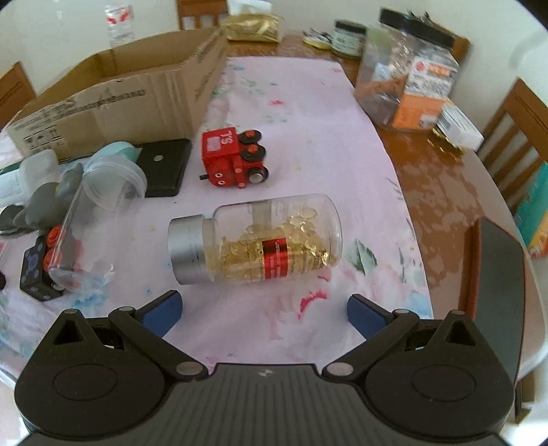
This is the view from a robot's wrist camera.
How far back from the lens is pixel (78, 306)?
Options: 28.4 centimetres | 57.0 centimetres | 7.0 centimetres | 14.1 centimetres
14.1 centimetres
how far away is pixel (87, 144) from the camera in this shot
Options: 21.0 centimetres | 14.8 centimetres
21.0 centimetres
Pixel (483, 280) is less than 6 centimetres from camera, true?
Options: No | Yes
No
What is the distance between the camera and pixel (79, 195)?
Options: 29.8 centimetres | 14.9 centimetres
14.9 centimetres
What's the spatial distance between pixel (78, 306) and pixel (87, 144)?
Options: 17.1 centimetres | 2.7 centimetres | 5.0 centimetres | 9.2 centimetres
17.1 centimetres
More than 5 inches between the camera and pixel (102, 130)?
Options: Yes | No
Yes
